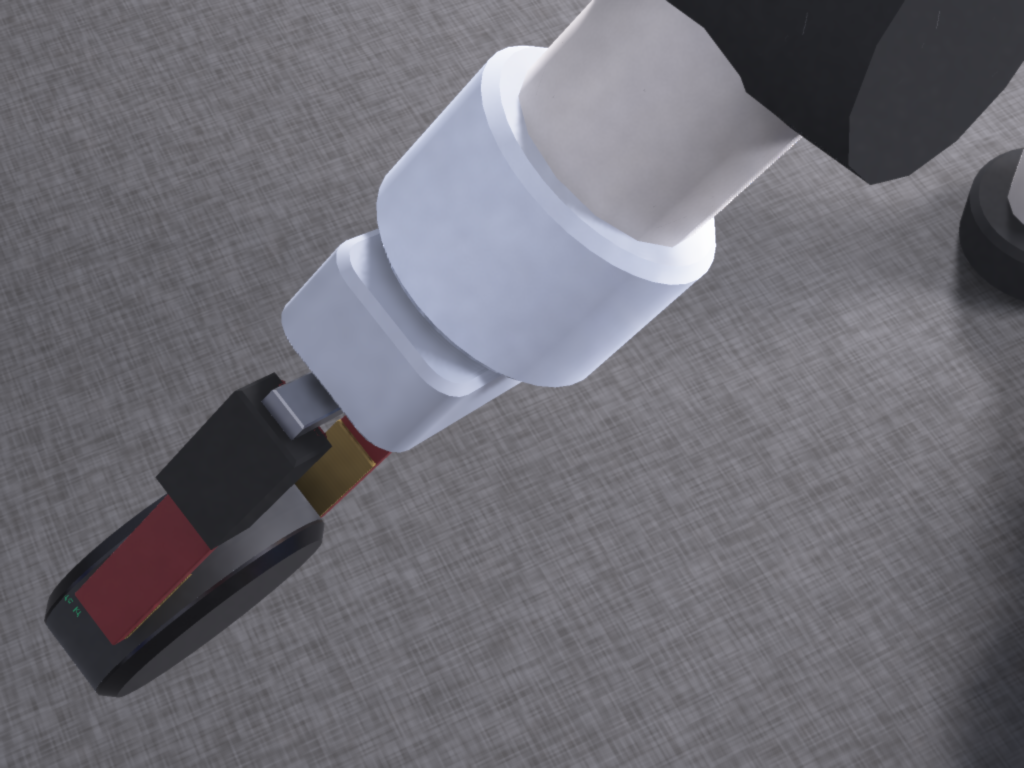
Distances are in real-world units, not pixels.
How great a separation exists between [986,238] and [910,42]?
0.566 meters

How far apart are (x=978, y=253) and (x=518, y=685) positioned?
1.142 ft

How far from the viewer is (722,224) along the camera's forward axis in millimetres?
883

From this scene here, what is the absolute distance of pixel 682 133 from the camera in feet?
1.092

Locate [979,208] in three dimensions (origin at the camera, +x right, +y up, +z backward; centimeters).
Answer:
(25.0, 9.4, -84.2)

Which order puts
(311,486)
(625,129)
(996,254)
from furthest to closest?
(996,254) → (311,486) → (625,129)

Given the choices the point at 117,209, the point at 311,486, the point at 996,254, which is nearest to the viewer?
the point at 311,486

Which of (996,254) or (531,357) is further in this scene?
(996,254)

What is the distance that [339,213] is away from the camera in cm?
89.1

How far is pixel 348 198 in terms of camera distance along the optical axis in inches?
35.36

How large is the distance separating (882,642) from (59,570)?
1.281 ft

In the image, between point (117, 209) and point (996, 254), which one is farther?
point (117, 209)

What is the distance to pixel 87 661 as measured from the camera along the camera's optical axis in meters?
0.459

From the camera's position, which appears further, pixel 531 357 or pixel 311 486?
pixel 311 486

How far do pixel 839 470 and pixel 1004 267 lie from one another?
0.152 m

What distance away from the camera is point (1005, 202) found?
843 mm

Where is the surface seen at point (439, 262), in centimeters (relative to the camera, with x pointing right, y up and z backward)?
(-1.7, 2.8, -36.1)

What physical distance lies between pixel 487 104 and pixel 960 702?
1.517ft

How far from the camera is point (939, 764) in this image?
69.3 centimetres

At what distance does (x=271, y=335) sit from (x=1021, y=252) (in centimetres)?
39.7

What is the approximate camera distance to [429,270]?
36.3 centimetres

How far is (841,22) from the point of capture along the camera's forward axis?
0.292 metres

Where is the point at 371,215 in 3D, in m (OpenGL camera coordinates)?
(-0.079, 0.095, -0.890)
